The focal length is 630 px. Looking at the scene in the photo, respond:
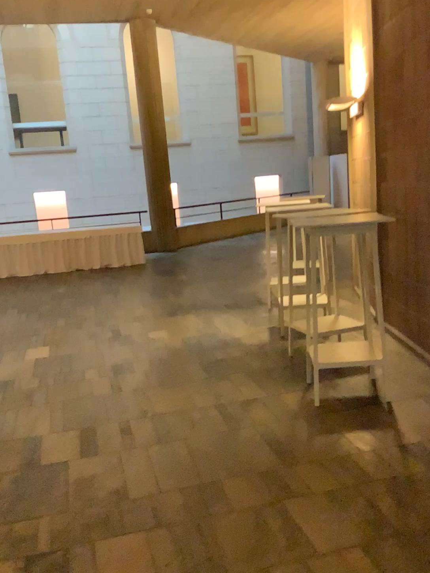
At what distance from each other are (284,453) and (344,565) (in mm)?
1033

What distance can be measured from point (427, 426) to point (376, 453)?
0.46 metres

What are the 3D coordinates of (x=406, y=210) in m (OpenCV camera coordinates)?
(1.48, -0.59, 4.82)

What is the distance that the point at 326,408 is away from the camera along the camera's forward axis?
12.9 ft

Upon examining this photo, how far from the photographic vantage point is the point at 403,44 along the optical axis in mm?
4722

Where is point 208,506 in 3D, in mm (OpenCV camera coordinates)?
(-33, 1018, 2891)

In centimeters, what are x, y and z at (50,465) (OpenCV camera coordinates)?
(-90, 98, 346)

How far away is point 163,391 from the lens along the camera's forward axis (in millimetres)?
4565

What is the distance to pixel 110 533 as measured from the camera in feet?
8.97

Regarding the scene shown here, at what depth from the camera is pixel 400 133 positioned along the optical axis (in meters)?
4.89

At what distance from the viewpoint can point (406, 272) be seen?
16.2 feet

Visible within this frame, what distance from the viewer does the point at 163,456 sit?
3.47m

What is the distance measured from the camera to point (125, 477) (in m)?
3.25

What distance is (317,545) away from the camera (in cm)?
251
